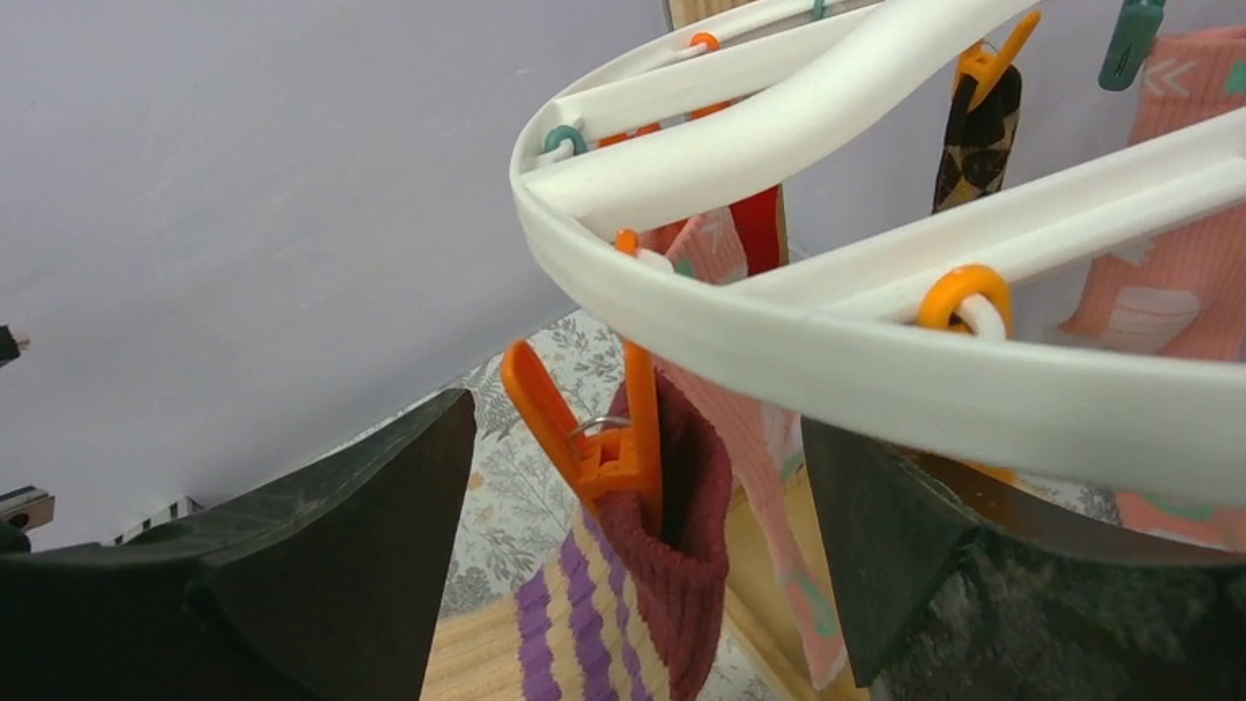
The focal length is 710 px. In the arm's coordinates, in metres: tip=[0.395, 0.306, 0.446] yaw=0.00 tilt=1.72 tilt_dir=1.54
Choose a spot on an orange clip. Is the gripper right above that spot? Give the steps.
Orange clip: at (607, 461)
Where the gripper would land: (637, 405)
Error right in the picture ≈ -0.012 m
Error up in the picture ≈ 0.004 m
Picture right, in the arm's axes = (cos(yaw), sin(yaw)) = (cos(0.00), sin(0.00)) = (1.000, 0.000)
Picture up, in the arm's axes = (-sin(yaw), cos(yaw)) = (0.000, 1.000)
Move = error right × picture right + error up × picture up = -0.012 × (1.000, 0.000) + 0.004 × (0.000, 1.000) = (-0.012, 0.004) m
Target = tip + move = (0.395, 0.306) + (-0.012, 0.004) = (0.383, 0.310) m
Distance to move = √((-0.012)² + 0.004²) = 0.013 m
Lined up (within 0.02 m)? 0.013 < 0.02, so yes
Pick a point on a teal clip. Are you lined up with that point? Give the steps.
Teal clip: at (560, 132)
Where the gripper would land: (637, 405)
Error right in the picture ≈ -0.020 m
Error up in the picture ≈ 0.096 m
Picture right, in the arm's axes = (cos(yaw), sin(yaw)) = (cos(0.00), sin(0.00)) = (1.000, 0.000)
Picture up, in the arm's axes = (-sin(yaw), cos(yaw)) = (0.000, 1.000)
Move = error right × picture right + error up × picture up = -0.020 × (1.000, 0.000) + 0.096 × (0.000, 1.000) = (-0.020, 0.096) m
Target = tip + move = (0.395, 0.306) + (-0.020, 0.096) = (0.375, 0.402) m
Distance to move = √((-0.020)² + 0.096²) = 0.098 m
Lined up (within 0.02 m)? 0.098 ≥ 0.02, so no
